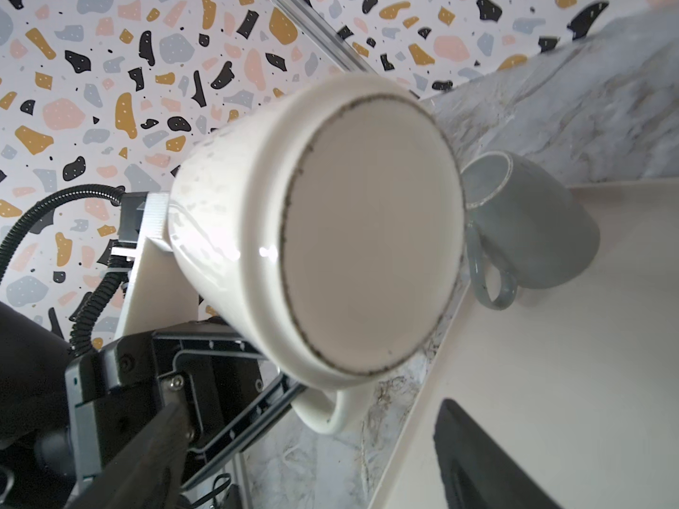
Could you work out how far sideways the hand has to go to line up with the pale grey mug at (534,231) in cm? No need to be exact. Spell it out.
Right by sixteen centimetres
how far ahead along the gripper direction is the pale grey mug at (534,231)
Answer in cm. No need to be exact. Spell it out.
Fifteen centimetres
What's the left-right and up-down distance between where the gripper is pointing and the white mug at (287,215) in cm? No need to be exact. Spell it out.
Left by one centimetre / up by six centimetres
